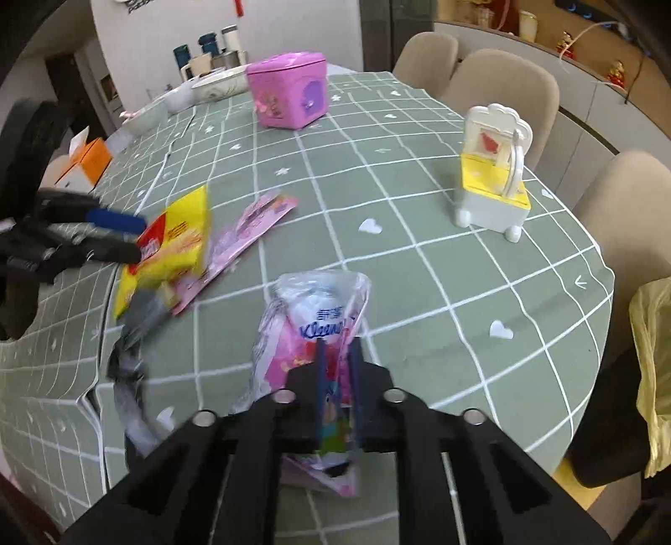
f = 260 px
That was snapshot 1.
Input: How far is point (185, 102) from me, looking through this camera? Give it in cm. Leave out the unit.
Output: 44.1
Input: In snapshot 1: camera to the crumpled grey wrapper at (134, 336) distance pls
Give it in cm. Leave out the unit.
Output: 13.8
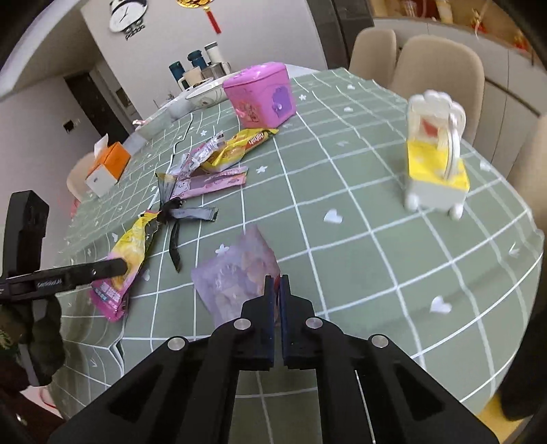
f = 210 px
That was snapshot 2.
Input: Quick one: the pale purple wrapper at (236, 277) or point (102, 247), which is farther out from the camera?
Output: point (102, 247)
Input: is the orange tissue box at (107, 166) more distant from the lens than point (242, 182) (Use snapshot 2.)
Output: yes
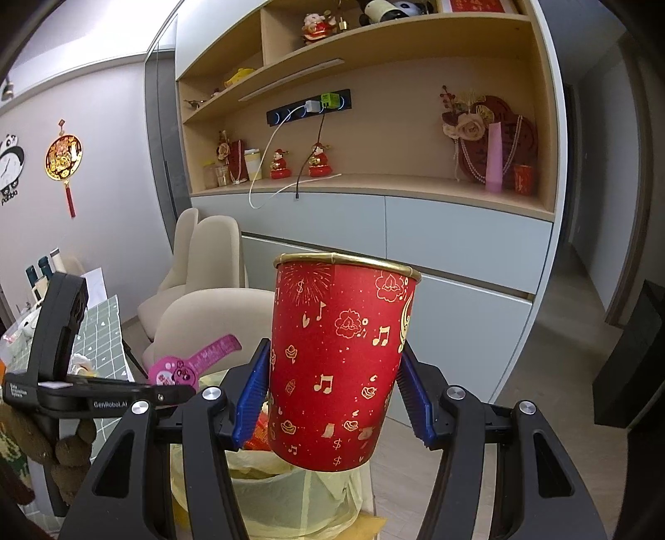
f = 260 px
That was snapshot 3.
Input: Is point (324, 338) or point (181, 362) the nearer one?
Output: point (324, 338)
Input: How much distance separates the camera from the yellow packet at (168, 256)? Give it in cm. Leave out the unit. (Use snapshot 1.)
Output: 14.9
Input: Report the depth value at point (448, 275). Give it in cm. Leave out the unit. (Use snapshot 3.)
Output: 60.7
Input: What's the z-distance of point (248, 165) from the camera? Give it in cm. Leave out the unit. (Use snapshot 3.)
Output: 121.5
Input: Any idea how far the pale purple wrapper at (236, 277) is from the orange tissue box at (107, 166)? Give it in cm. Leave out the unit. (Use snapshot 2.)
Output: 50.6
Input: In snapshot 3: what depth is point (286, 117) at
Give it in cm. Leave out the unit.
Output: 98.7
